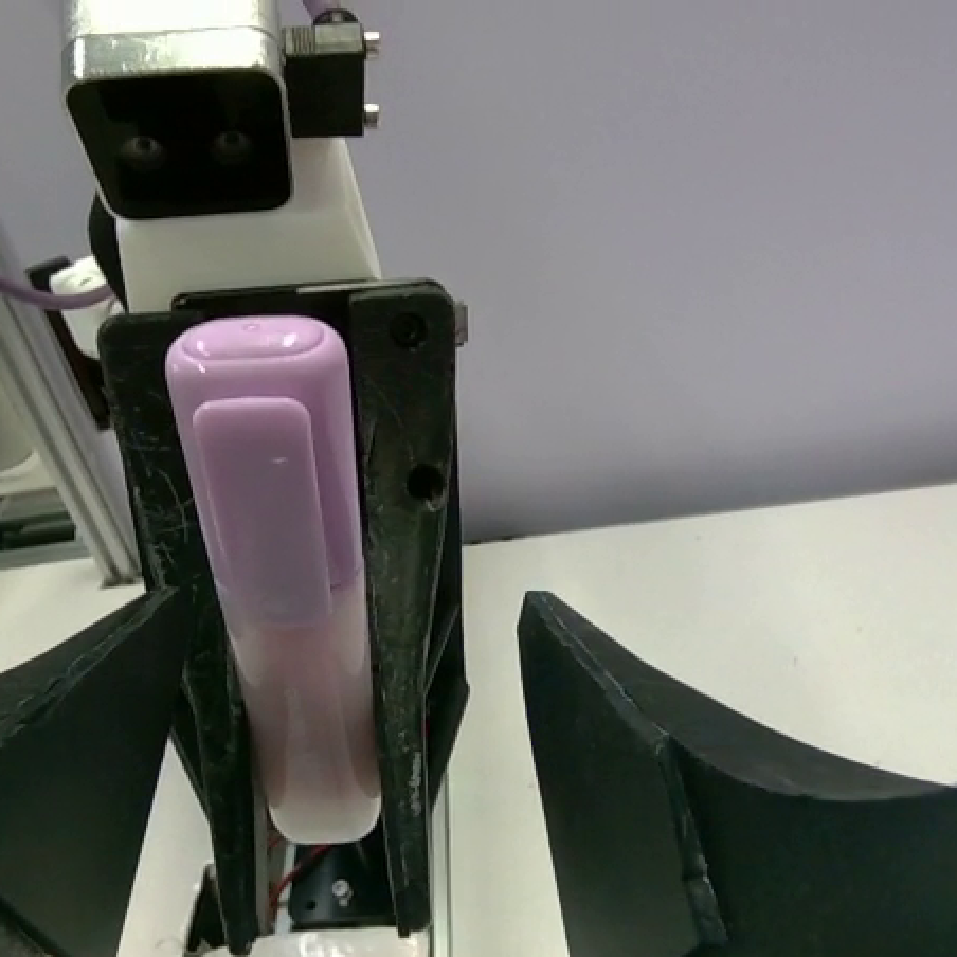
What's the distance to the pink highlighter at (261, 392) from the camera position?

Approx. 10.5cm.

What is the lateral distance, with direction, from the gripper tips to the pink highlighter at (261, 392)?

Left by 0.9cm.

